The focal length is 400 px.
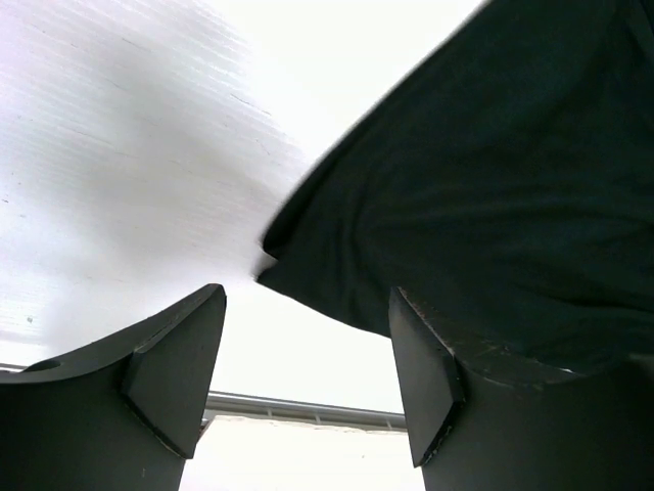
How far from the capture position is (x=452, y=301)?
281 millimetres

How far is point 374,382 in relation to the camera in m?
0.36

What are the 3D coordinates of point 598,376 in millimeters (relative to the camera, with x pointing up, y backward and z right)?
(-13, -40, 28)

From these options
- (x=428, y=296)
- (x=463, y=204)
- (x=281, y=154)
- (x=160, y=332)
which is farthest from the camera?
(x=428, y=296)

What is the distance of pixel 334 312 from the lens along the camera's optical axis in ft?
0.92

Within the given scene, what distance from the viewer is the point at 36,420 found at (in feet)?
0.18

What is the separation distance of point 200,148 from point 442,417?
0.522ft

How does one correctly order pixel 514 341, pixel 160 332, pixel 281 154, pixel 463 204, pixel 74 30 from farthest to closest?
1. pixel 514 341
2. pixel 463 204
3. pixel 281 154
4. pixel 74 30
5. pixel 160 332

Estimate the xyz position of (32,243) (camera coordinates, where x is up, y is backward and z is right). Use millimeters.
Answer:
(2, -202, -149)

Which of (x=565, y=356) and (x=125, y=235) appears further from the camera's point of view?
(x=565, y=356)

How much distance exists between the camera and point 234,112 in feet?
0.60

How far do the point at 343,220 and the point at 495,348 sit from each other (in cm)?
15.0

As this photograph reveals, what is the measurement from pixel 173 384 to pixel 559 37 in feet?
0.73

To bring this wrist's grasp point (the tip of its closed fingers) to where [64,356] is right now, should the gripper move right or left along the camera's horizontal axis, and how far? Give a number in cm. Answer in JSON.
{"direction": "left", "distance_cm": 4.9}

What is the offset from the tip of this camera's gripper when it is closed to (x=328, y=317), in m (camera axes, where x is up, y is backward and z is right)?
(-0.033, -0.140, 0.010)

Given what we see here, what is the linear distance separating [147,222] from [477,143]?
0.18 meters

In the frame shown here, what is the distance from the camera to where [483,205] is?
0.23m

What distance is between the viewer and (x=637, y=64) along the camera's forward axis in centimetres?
20.6

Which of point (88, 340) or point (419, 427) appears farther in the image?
point (88, 340)

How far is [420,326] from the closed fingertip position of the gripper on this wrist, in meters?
0.06

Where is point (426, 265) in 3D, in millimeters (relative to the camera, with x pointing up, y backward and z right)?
(-11, -261, 68)

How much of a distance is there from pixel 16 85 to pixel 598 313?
0.39 metres

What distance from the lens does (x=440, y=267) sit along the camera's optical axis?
0.26m

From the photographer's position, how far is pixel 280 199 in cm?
21.8

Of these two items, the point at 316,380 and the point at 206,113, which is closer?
the point at 206,113

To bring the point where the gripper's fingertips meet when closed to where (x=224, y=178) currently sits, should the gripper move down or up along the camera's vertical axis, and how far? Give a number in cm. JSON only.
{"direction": "up", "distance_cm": 5.2}

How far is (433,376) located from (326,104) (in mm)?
142
